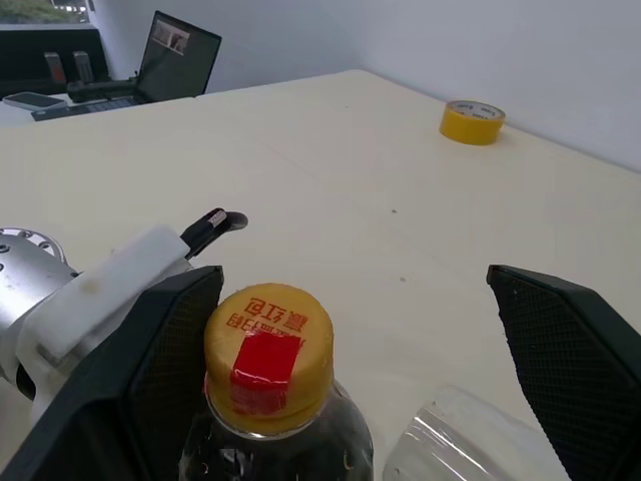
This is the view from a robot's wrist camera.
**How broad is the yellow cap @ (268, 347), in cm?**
Probably around 2.6 centimetres.

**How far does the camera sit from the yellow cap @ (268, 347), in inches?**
Approximately 3.2 inches.

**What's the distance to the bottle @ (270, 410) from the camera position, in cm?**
The camera is 8.0 centimetres from the bottle @ (270, 410).

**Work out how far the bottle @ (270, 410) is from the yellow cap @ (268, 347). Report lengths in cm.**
About 1.2 centimetres.

